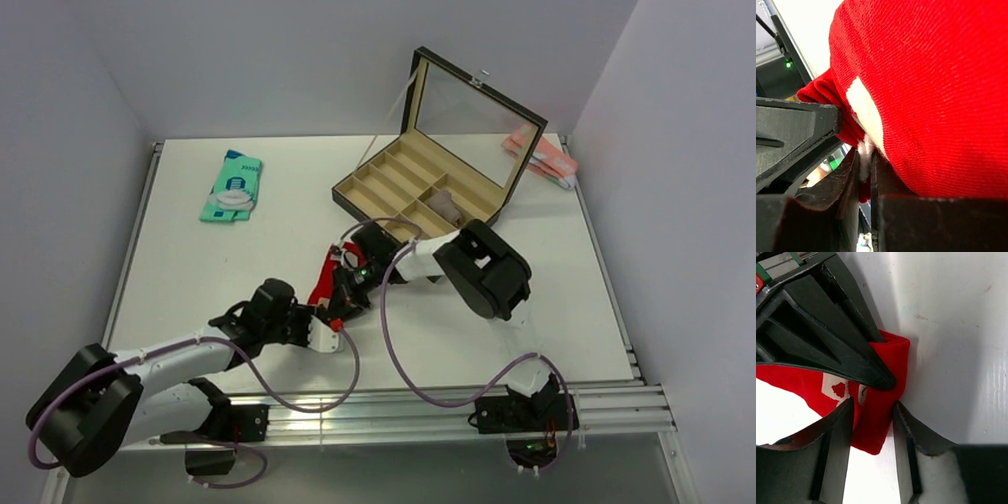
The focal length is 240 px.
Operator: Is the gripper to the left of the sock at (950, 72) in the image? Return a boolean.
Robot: True
